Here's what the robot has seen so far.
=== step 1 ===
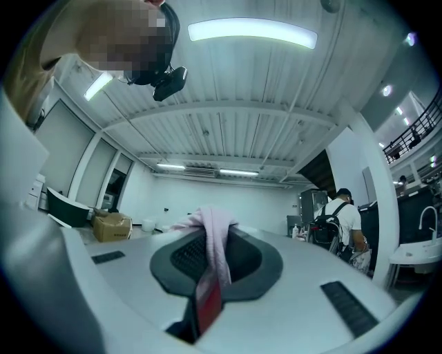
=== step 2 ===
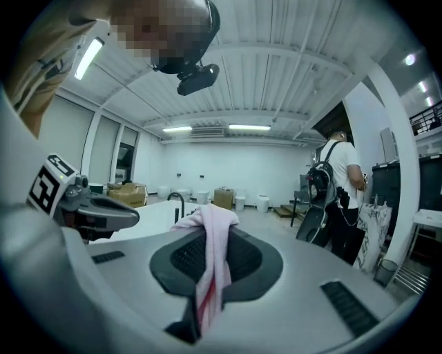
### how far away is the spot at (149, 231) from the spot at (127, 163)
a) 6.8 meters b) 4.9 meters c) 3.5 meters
c

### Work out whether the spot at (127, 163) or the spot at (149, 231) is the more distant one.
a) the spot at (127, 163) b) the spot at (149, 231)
a

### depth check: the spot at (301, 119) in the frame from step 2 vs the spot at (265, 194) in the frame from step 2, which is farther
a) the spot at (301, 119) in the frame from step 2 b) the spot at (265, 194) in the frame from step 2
b

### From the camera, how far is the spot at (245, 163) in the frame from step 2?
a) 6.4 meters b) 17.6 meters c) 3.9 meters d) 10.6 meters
c

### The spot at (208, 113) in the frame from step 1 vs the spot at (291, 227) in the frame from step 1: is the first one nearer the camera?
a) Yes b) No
a

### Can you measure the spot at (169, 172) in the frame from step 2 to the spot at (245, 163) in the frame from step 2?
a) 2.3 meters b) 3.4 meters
b

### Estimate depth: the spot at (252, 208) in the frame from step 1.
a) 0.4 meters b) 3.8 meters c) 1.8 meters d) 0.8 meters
b

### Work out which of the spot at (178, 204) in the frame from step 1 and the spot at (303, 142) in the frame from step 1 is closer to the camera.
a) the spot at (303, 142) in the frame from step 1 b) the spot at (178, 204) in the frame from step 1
a

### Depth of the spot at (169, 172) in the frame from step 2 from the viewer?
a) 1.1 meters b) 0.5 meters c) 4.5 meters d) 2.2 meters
c

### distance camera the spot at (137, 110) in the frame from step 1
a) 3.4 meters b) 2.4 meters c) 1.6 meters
c

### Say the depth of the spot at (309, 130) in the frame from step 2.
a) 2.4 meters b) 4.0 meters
a

